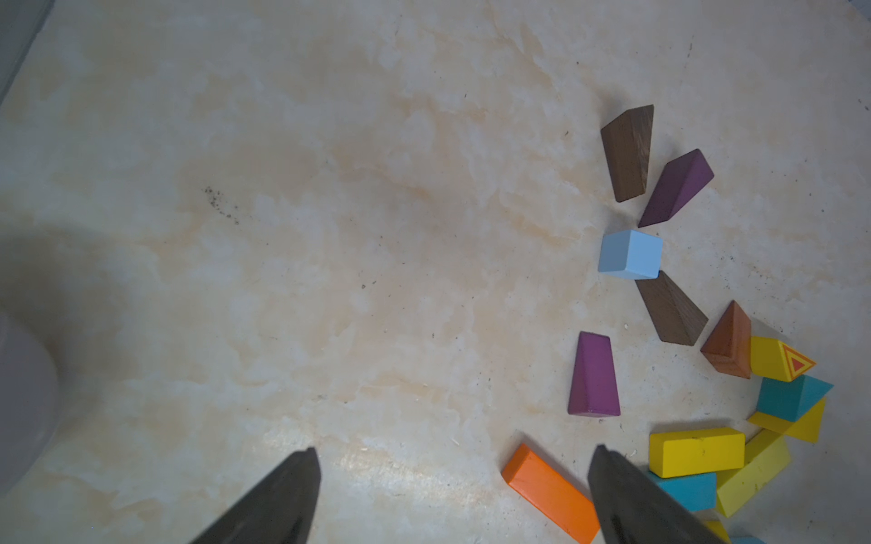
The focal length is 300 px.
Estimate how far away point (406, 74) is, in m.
0.218
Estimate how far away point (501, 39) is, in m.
0.234
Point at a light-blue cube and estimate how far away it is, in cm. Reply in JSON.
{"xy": [630, 257], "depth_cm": 22.7}
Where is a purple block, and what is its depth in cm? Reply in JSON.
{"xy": [594, 399], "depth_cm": 23.1}
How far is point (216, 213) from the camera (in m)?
0.192
